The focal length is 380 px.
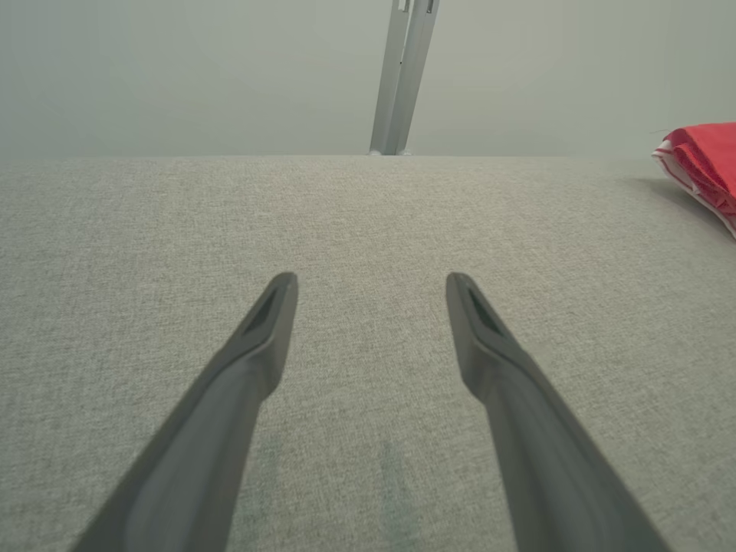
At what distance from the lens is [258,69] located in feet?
1.766

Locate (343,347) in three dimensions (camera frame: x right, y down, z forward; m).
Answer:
(-0.012, 0.035, 0.182)

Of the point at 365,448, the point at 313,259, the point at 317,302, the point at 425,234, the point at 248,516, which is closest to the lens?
the point at 248,516

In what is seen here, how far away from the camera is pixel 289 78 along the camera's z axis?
56.0cm

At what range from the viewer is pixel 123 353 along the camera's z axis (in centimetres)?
16.2

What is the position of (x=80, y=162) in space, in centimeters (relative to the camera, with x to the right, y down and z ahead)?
(-23.9, -9.4, 29.3)

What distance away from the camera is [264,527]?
127mm

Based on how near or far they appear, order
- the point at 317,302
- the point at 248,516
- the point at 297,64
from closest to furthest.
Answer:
the point at 248,516, the point at 317,302, the point at 297,64

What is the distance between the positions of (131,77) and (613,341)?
634 millimetres

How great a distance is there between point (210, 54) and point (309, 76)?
0.146 metres

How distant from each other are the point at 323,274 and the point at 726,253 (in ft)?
1.149

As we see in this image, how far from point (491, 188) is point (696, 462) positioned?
242 millimetres

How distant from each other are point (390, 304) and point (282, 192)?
0.444ft

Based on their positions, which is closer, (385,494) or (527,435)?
(527,435)

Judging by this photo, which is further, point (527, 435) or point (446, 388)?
point (446, 388)

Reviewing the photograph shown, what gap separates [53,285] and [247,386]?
0.586ft

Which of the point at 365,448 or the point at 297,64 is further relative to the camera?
the point at 297,64

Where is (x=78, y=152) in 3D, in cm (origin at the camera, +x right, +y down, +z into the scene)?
(-44.1, -18.8, 53.6)

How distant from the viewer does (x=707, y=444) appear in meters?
0.178

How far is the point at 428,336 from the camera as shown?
0.195m

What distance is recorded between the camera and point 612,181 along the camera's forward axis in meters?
0.410

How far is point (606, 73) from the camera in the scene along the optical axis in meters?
0.710

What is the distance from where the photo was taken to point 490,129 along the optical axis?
0.728 metres
